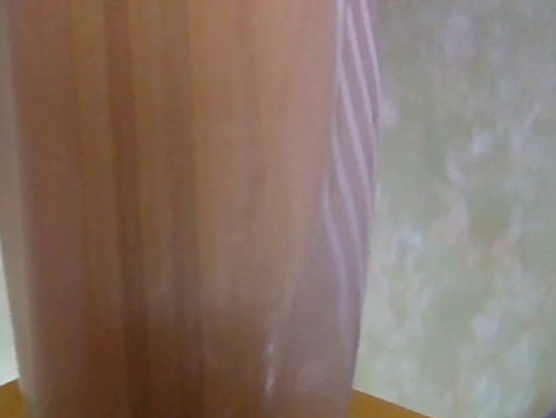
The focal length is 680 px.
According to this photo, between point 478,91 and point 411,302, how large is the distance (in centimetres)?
12.4

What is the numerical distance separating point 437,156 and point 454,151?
0.048ft

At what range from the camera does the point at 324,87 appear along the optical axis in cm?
5.9

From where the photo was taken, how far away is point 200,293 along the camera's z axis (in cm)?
5.3

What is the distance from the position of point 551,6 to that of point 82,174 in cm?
44.1

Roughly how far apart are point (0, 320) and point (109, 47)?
20.5 centimetres

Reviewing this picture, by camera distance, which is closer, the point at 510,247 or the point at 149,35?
the point at 149,35

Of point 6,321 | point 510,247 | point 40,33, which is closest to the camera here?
point 40,33

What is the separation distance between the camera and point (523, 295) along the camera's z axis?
0.429m

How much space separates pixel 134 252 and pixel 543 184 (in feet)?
1.377

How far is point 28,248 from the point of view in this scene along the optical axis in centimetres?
5.2

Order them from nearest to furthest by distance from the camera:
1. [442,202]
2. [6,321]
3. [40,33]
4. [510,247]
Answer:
1. [40,33]
2. [6,321]
3. [442,202]
4. [510,247]

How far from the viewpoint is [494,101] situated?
1.316 ft

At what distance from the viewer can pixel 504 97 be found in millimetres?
407

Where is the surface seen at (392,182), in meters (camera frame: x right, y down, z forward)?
(0.056, -0.014, 0.351)

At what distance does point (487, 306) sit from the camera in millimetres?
406

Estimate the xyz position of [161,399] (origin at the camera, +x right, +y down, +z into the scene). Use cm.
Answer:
(-0.9, 1.5, 5.4)

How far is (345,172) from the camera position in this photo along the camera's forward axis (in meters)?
0.064

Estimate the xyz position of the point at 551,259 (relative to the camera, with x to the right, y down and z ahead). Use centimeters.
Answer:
(16.5, 2.9, 44.6)

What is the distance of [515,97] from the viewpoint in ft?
1.355

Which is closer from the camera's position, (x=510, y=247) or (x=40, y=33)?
(x=40, y=33)

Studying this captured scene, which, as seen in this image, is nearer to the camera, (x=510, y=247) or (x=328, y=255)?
(x=328, y=255)
